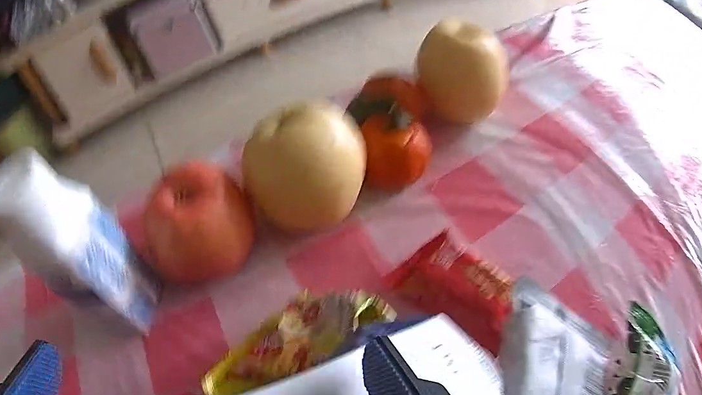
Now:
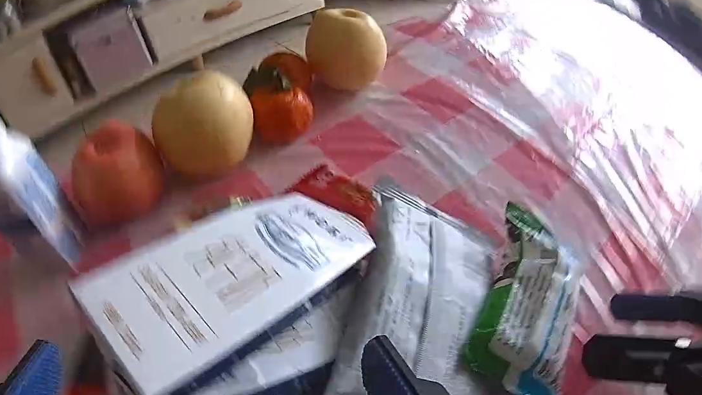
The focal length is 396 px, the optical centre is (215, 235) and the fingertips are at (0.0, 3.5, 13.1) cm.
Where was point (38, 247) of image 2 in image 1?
[105, 314]
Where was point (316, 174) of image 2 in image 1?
[438, 246]
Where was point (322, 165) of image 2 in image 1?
[443, 231]
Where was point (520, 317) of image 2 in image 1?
out of view
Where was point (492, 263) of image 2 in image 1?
[606, 376]
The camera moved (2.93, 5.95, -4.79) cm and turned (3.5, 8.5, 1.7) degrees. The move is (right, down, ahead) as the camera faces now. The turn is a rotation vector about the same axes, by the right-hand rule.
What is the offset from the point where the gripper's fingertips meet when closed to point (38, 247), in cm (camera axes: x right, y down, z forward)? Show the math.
Match in image 1: (105, 314)
Lens distortion: small
Without the rotation = (105, 314) rotated by (-3.5, -8.5, -1.7) degrees = (39, 349)
Shift in y = 349 - 247 = 102 px
Pixels from centre = 349 - 235 = 114 px
Depth = (focal length * move down - pixels from centre * move ahead) / shift = (396 * 5.95 - 114 * (-4.79)) / 102 = (2356.2 - (-546.06)) / 102 = 2902.26 / 102 = 28.5 cm
Right of the camera: about -13.7 cm
Down from the camera: about 0.9 cm
Offset = (right, down, depth) - fingertips = (-13.7, 0.9, 28.5) - (0.0, 3.5, 13.1) = (-13.7, -2.6, 15.4) cm
Is that point where the fingertips would close? no
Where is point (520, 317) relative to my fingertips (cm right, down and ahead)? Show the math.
Match in image 1: out of view, so can't triangulate
Depth by eye: about 15.4 cm
Right of the camera: about 15.5 cm
Down from the camera: about 4.2 cm
Offset = (right, down, depth) - fingertips = (15.5, 4.2, 15.4) - (0.0, 3.5, 13.1) = (15.5, 0.7, 2.3) cm
Is that point where the fingertips would close? no
